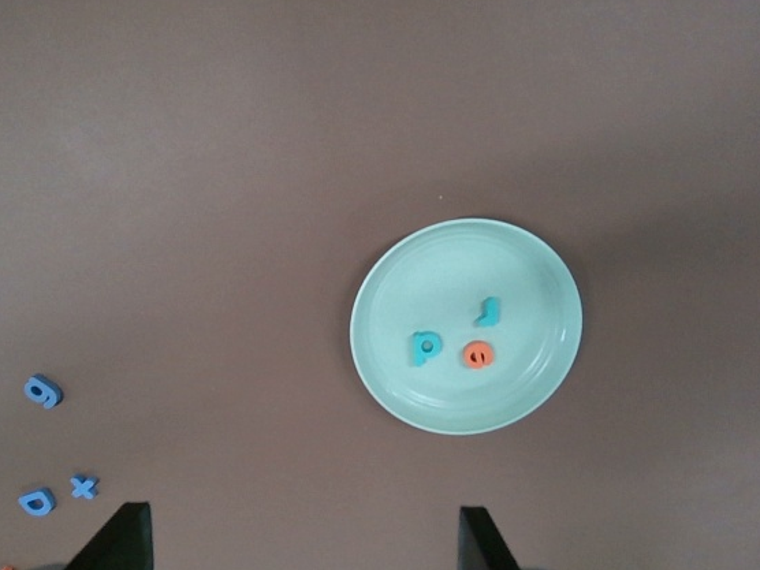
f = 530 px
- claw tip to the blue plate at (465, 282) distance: 33.4 centimeters
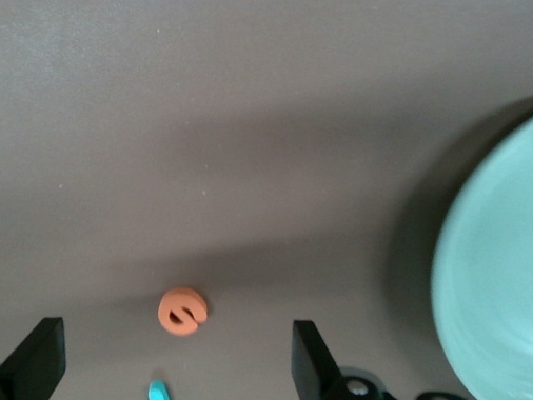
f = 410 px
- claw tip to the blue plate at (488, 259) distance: 17.2 centimeters
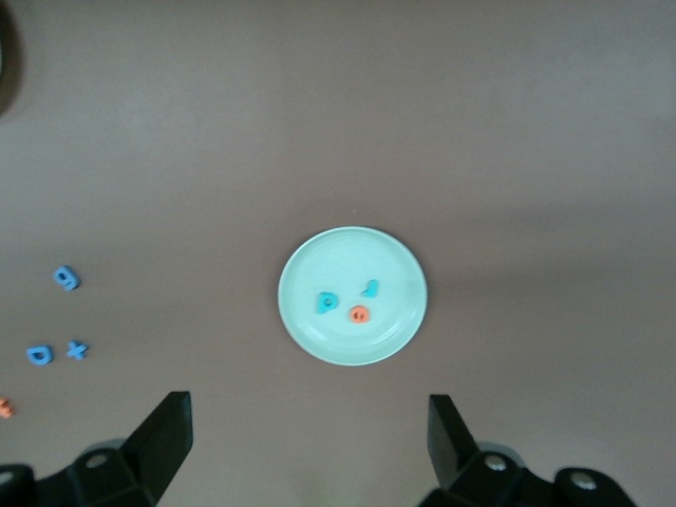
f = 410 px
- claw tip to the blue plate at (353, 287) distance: 40.6 centimeters
